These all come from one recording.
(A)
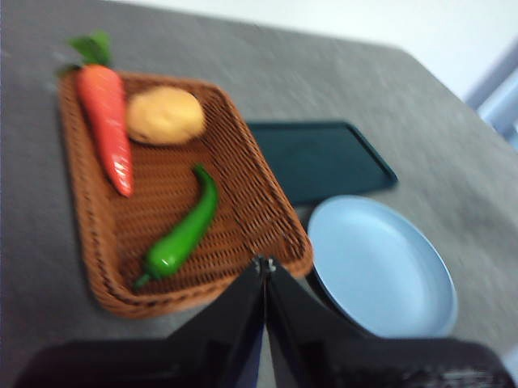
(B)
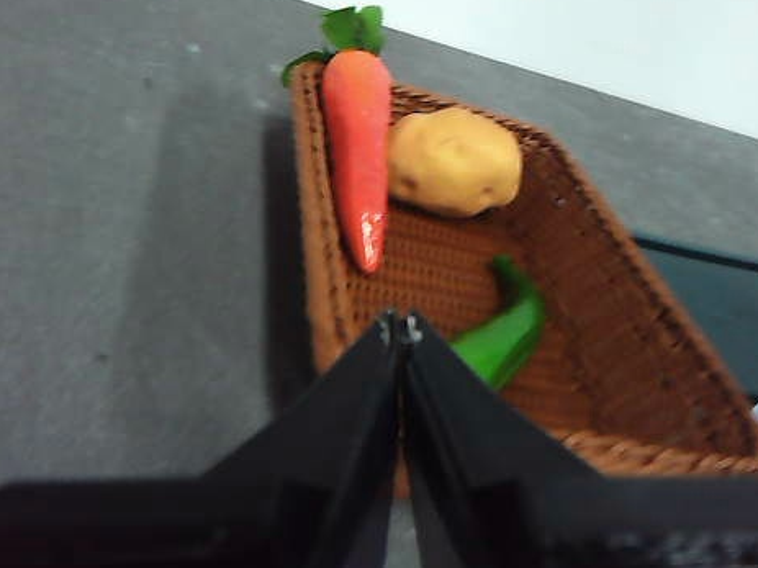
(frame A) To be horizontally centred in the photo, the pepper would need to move right.
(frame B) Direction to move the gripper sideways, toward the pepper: right.
